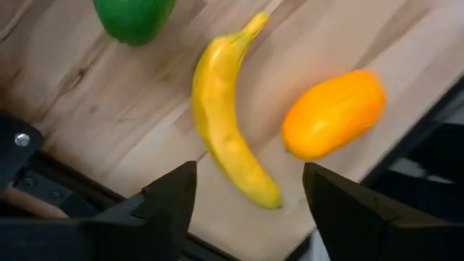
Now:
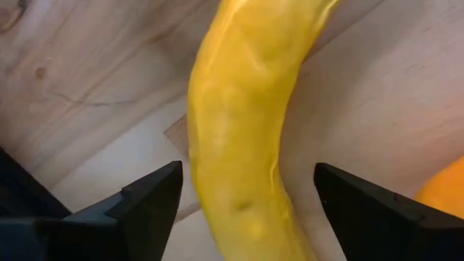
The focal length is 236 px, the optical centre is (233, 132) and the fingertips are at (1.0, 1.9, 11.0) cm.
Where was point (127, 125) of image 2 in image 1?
[149, 127]
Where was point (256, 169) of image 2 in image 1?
[230, 126]
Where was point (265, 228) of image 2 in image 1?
[239, 148]
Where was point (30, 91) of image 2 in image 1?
[86, 121]
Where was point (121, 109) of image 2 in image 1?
[145, 119]
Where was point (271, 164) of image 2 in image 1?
[235, 124]
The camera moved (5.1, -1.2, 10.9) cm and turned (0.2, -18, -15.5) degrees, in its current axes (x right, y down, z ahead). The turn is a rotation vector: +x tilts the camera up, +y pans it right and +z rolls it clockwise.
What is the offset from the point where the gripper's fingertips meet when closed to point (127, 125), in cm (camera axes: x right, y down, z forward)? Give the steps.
Same point in image 1: (149, 127)
Lens distortion: small
Without the rotation = (149, 127) rotated by (-0.2, 18, 15.5) degrees = (230, 117)
Shift in x = 230 - 127 = 103 px
Pixels from centre = 230 - 233 = -3 px
Depth = (focal length * move right - pixels from centre * move ahead) / shift = (236 * 5.1 - (-3) * 10.9) / 103 = (1203.6 - (-32.7)) / 103 = 1236.3 / 103 = 12.0 cm
Right of the camera = (x - centre x) * depth / focal length = (127 - 233) * 12.0 / 236 = -5.4 cm
Down from the camera = (y - centre y) * depth / focal length = (125 - 132) * 12.0 / 236 = -0.4 cm
Offset = (right, down, depth) - fingertips = (-5.4, -0.4, 12.0) - (1.0, 1.9, 11.0) = (-6.4, -2.3, 1.0) cm
Between the fingers? no
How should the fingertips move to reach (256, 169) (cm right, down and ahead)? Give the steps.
Same point in image 1: (230, 126)
Lens distortion: small
Without the rotation = (230, 126) rotated by (-0.2, 18, 15.5) degrees = (307, 136)
Shift in x = 307 - 256 = 51 px
Pixels from centre = 307 - 233 = 74 px
Depth = (focal length * move right - pixels from centre * move ahead) / shift = (236 * 5.1 - 74 * 10.9) / 51 = (1203.6 - 806.6) / 51 = 397 / 51 = 7.8 cm
Right of the camera = (x - centre x) * depth / focal length = (256 - 233) * 7.8 / 236 = 0.8 cm
Down from the camera = (y - centre y) * depth / focal length = (169 - 132) * 7.8 / 236 = 1.2 cm
Offset = (right, down, depth) - fingertips = (0.8, 1.2, 7.8) - (1.0, 1.9, 11.0) = (-0.2, -0.7, -3.2) cm
Between the fingers? maybe
